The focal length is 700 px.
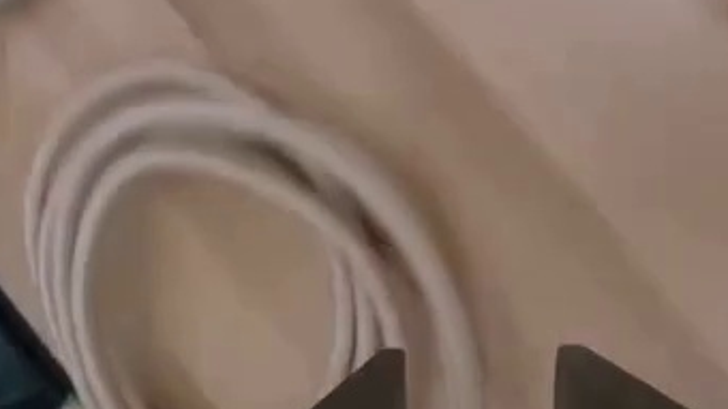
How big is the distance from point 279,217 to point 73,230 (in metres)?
0.074

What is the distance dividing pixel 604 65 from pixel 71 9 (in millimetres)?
160

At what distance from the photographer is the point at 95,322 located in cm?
23.5

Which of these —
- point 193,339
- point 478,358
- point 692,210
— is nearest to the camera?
point 692,210

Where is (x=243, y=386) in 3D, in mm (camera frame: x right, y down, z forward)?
(-38, 58, 222)

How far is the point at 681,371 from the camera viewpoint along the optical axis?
5.68 inches

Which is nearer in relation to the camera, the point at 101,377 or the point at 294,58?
the point at 294,58

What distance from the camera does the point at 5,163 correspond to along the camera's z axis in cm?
25.8

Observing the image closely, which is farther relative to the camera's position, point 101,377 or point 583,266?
point 101,377

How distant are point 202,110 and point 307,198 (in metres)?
0.036

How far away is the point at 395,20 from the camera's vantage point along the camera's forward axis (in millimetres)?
162

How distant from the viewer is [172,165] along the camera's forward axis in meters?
0.198

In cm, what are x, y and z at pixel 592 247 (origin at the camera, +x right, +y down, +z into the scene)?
(5.0, 0.9, 14.9)

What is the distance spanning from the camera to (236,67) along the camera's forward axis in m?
0.191

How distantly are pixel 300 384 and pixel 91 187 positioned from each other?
0.087m

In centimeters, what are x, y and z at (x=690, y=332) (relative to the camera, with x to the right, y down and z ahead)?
(7.0, 2.7, 14.1)

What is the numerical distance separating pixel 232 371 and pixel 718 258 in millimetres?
150

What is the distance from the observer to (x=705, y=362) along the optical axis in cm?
14.1

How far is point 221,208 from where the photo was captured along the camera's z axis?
207 mm

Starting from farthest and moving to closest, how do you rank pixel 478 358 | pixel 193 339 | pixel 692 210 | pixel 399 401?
pixel 193 339, pixel 478 358, pixel 692 210, pixel 399 401

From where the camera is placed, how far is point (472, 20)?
0.152 meters

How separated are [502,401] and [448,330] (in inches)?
0.90

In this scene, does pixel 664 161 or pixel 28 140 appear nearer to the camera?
pixel 664 161
